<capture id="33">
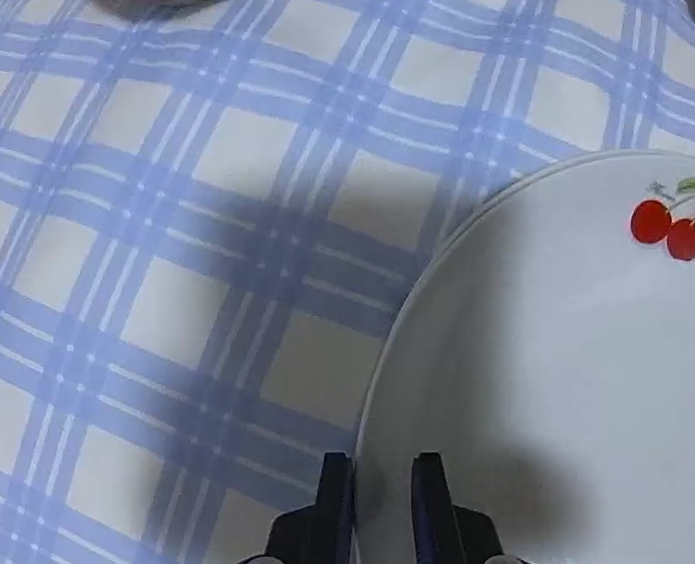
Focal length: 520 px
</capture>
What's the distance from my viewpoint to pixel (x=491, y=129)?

16.7 centimetres

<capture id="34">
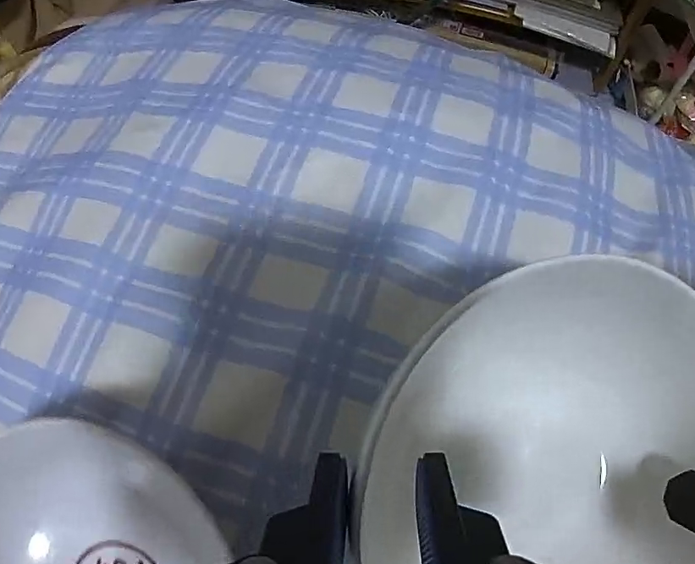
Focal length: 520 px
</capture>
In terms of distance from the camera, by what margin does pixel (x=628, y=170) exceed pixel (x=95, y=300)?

4.6 centimetres

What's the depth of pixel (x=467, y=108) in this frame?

25.4 centimetres

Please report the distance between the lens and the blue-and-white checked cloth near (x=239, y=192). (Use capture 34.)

22.8 centimetres

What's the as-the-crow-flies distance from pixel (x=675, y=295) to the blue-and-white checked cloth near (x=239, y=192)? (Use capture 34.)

17.9 centimetres

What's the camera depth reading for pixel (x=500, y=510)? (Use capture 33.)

13.1 centimetres

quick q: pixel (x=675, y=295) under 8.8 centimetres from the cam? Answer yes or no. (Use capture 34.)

No

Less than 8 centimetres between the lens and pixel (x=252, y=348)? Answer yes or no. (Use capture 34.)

No

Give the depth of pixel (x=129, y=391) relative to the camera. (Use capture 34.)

18.5 centimetres

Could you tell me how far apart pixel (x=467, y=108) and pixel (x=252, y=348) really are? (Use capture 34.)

16.1 centimetres

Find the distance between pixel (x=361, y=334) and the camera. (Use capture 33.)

15.2 centimetres

